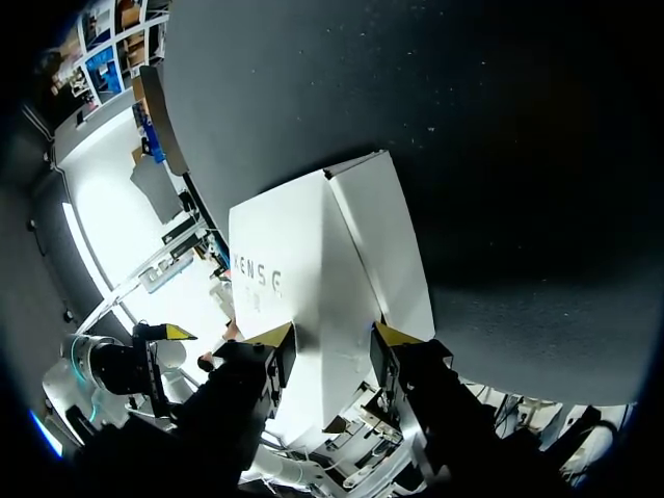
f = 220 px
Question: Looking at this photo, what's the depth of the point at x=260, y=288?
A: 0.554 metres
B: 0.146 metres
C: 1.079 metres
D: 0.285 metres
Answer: B

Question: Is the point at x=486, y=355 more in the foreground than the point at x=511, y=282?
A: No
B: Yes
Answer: A

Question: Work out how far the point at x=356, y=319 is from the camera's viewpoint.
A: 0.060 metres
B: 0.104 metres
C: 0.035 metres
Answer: B

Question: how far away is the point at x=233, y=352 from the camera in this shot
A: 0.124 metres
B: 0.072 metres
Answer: B

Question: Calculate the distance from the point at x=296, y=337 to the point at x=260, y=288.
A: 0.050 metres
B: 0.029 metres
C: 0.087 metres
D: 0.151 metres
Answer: A

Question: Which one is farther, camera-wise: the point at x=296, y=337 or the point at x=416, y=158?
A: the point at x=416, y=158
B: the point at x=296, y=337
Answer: B

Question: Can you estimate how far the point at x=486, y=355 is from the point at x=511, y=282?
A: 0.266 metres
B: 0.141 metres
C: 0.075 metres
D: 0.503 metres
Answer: C

